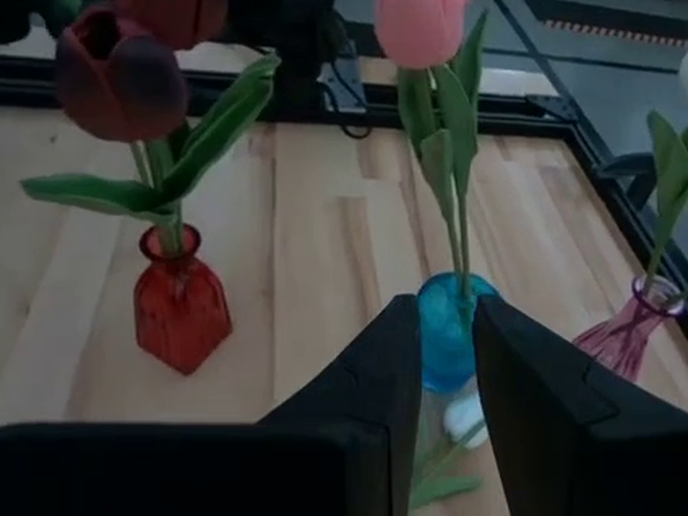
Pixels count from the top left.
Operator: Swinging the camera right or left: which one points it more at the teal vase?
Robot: right
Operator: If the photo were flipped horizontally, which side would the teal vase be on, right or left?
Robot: left
